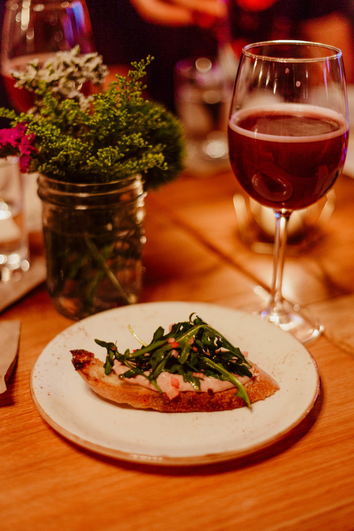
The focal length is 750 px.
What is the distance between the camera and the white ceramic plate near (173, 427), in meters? 0.478 meters
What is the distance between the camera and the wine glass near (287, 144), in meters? 0.546 meters
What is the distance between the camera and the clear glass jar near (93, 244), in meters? 0.598 meters
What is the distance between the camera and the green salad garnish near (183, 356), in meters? 0.498 meters
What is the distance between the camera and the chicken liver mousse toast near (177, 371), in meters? 0.496 meters
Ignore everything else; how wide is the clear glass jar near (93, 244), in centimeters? 8.0 centimeters
